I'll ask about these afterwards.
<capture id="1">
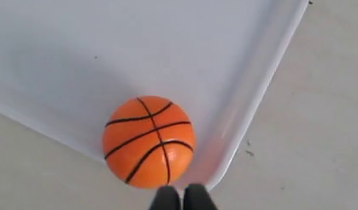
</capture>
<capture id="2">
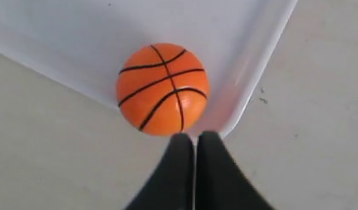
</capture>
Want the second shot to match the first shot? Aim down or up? up
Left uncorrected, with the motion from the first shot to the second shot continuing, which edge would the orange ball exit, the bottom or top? top
